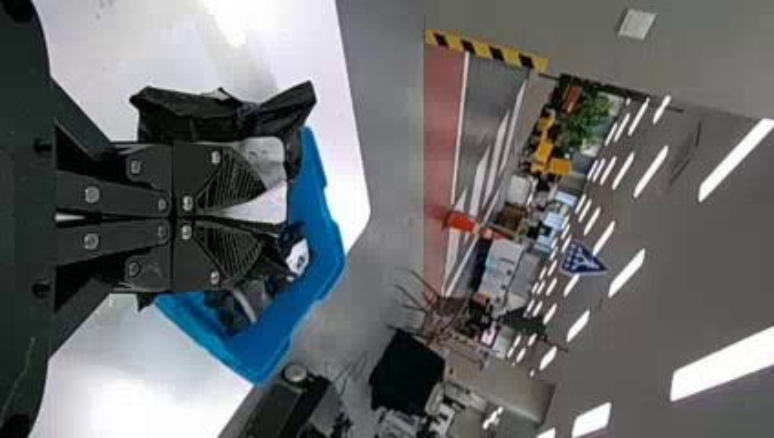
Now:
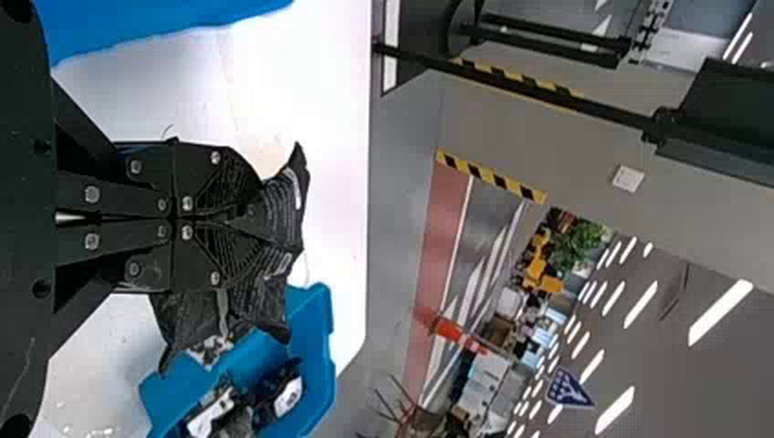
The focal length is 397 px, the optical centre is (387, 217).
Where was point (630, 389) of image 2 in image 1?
[641, 252]
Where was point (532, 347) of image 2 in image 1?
[544, 231]
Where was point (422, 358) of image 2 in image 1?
[439, 255]
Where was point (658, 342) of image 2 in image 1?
[668, 204]
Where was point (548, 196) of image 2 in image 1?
[549, 61]
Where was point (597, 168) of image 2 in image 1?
[602, 19]
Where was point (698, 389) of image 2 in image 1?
[707, 240]
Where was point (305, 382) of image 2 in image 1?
[311, 245]
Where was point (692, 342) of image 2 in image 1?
[703, 197]
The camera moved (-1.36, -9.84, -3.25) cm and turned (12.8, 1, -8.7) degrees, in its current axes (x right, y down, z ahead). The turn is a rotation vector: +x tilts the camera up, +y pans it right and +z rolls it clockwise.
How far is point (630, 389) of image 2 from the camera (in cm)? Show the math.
Match in image 1: (641, 252)
Lens distortion: small
With the camera's turn undone = (641, 252) rotated by (-12.8, -1, 8.7) degrees = (630, 384)
Parallax in y = 384 - 389 = -5 px, too small to triangulate
Depth ≈ 515.6 cm
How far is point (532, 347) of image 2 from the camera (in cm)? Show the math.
Match in image 1: (544, 231)
Lens distortion: small
With the camera's turn undone = (544, 231) rotated by (-12.8, -1, 8.7) degrees = (531, 346)
Parallax in x = 531 - 532 = -1 px, too small to triangulate
Depth ≈ 951.1 cm
